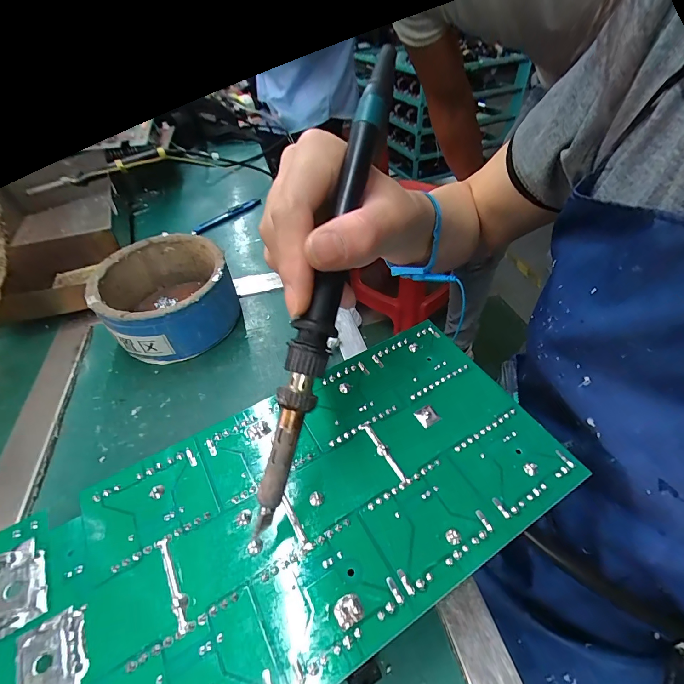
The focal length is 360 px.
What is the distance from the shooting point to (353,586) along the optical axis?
0.544 ft

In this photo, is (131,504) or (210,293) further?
(210,293)

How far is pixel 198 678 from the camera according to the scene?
147 mm

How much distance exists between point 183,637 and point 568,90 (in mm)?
387

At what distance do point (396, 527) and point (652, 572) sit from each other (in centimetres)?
15.7

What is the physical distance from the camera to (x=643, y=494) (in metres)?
0.199

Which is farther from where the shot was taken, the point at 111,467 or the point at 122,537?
the point at 111,467

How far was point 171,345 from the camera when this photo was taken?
32.5 centimetres

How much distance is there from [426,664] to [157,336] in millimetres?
294

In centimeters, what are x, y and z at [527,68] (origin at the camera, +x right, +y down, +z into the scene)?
(95.2, -140.9, 185.0)

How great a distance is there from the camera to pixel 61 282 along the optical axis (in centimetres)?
38.8

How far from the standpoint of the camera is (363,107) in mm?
173

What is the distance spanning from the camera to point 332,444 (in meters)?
0.211

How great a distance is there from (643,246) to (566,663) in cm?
28.2

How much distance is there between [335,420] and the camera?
22.0 cm

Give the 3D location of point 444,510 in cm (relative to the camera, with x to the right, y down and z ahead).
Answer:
(5.3, 8.7, 18.7)

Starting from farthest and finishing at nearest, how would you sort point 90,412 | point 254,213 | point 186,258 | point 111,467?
point 254,213 → point 186,258 → point 90,412 → point 111,467

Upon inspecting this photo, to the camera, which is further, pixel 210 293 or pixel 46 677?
pixel 210 293

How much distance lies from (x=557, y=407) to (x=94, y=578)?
0.944 ft

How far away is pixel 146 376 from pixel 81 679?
0.736ft

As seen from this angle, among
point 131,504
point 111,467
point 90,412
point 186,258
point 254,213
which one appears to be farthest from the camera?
point 254,213

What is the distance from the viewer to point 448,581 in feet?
0.548

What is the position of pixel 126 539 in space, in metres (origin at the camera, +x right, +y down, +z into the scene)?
(-0.108, 0.100, 0.181)
